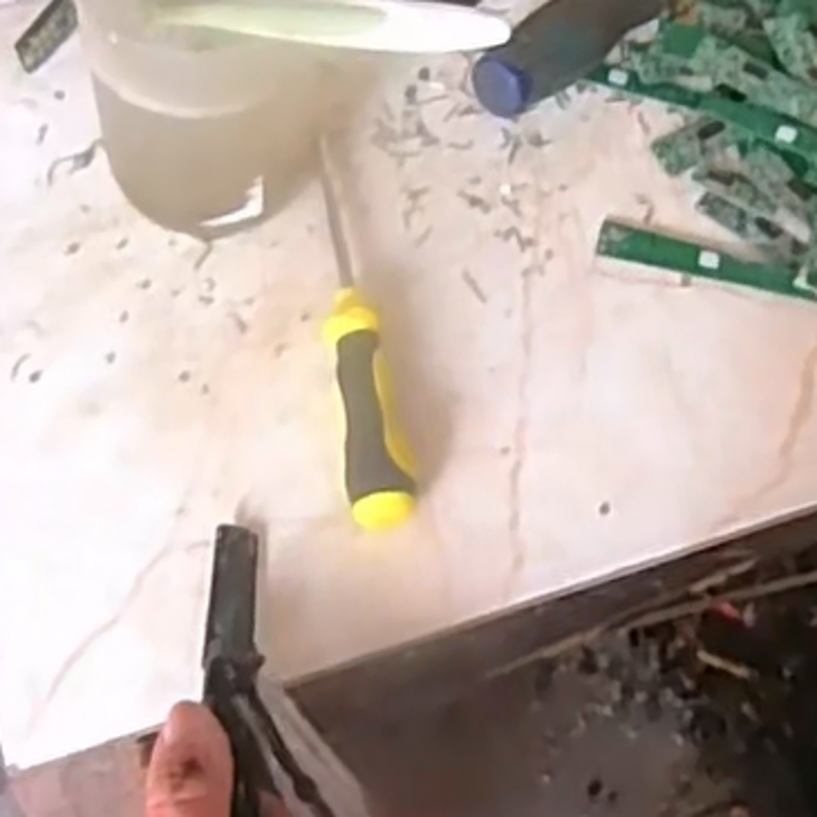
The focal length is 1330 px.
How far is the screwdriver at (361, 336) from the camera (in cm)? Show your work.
Opposite edges: (319, 146), (404, 524)
Physical span across the line of sight ≈ 13.2 cm
Span in pixels = √((404 − 319)² + (524 − 146)²) = 387 px
Distance = focal length × physical span ÷ span in pixels = 1330 × 13.2 ÷ 387 = 45.4 cm
